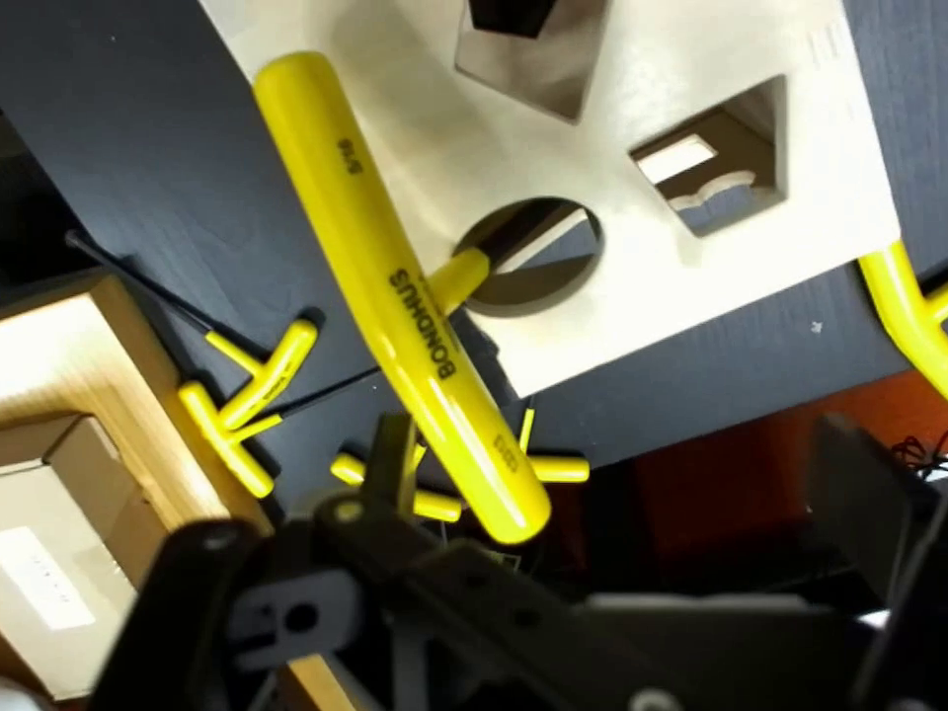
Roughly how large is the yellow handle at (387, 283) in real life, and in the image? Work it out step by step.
Real size ≈ 13.1 cm
Opposite edges: (276, 61), (518, 542)
Size in the image = sqrt((518 - 276)^2 + (542 - 61)^2) = 538 px
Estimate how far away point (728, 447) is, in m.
1.315
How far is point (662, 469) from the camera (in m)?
1.339
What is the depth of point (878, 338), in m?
0.367
